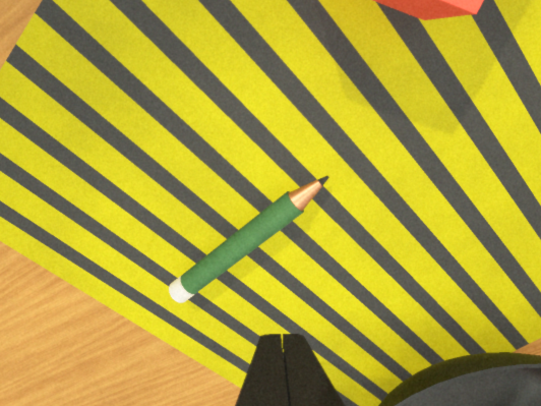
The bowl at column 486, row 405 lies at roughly 0.23 m from the camera.
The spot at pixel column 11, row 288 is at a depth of 0.18 m.
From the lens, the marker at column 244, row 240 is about 0.15 m away.
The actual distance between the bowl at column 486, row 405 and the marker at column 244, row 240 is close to 0.22 m.
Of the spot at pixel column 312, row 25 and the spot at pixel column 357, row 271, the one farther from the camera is the spot at pixel column 357, row 271.
